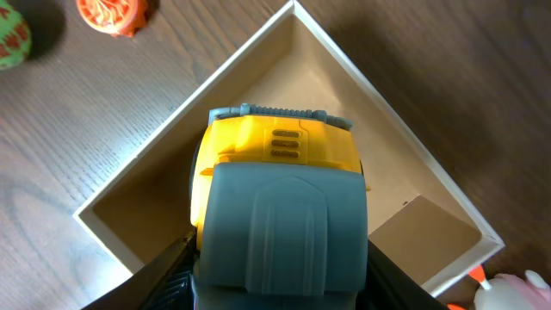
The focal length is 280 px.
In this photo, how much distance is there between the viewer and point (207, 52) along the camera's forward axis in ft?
0.833

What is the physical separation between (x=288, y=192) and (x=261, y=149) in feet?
0.066

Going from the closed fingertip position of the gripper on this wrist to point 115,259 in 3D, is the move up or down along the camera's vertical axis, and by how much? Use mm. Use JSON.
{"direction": "down", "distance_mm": 32}

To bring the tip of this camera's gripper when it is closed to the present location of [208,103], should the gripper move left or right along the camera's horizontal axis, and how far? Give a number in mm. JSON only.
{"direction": "left", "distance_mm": 42}

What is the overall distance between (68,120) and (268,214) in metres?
0.289

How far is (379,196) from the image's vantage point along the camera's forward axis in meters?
0.261

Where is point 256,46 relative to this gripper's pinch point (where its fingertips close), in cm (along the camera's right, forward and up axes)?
(-0.9, 6.3, 9.5)

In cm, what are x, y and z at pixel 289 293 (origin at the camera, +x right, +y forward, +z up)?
(0.4, 6.6, -3.3)

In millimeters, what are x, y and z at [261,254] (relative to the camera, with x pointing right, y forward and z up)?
(-3, 66, -24)

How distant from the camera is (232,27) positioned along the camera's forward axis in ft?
0.820

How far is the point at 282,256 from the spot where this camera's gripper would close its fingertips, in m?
0.031

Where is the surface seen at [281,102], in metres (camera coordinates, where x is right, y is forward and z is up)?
(0.008, 0.256, 0.047)

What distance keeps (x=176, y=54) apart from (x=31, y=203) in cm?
21.7

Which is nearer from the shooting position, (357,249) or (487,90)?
(357,249)

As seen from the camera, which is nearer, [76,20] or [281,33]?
[281,33]

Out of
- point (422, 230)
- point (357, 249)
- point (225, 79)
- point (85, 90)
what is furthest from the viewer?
point (85, 90)

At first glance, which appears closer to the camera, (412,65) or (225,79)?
(225,79)

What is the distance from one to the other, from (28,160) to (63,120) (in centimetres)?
5.7

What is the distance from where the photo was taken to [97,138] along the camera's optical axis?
0.271m

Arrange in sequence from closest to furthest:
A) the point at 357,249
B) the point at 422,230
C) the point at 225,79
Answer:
1. the point at 357,249
2. the point at 225,79
3. the point at 422,230

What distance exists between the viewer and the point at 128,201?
218mm

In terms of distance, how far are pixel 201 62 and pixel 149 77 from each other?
0.169ft

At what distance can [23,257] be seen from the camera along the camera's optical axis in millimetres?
294

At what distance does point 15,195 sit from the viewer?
0.285 m

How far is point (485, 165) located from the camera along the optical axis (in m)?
0.253

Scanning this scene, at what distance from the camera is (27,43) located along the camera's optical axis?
24.5cm

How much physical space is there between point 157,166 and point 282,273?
0.627 ft
